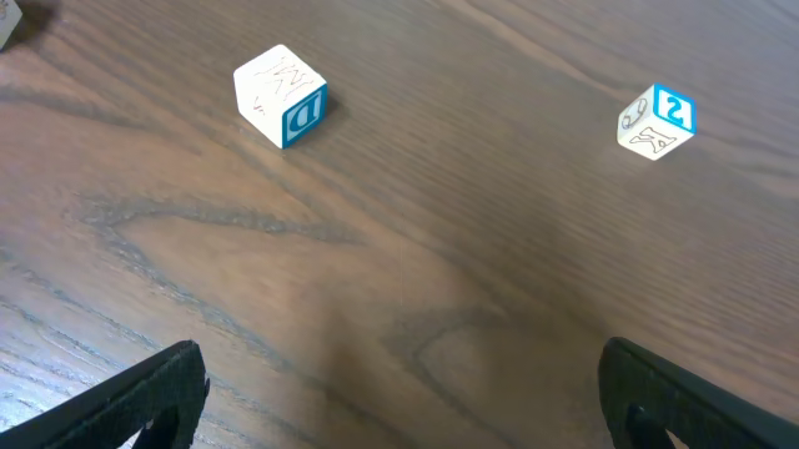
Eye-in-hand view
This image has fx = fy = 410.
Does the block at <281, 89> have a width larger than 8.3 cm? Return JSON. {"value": false}
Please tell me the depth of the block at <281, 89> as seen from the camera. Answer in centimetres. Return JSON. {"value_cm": 17.6}
